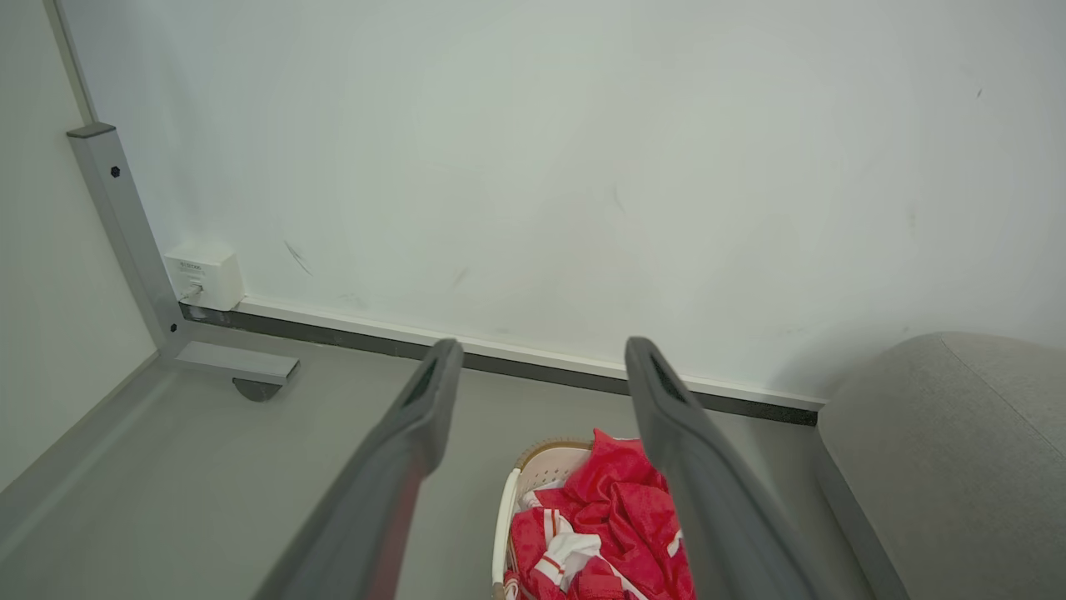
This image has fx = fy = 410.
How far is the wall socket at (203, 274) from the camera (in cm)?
64.9
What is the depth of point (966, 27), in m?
0.43
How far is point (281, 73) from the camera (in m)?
0.50
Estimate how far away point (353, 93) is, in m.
0.51
